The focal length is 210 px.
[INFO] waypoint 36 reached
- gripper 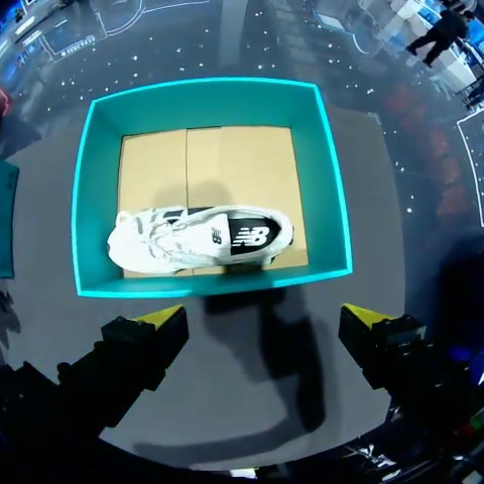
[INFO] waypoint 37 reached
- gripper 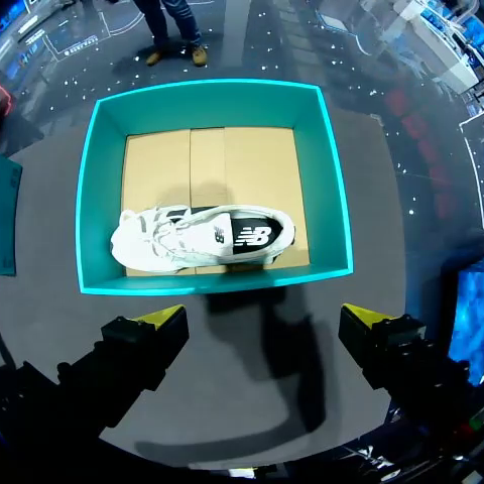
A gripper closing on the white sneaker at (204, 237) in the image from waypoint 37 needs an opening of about eight centimetres.
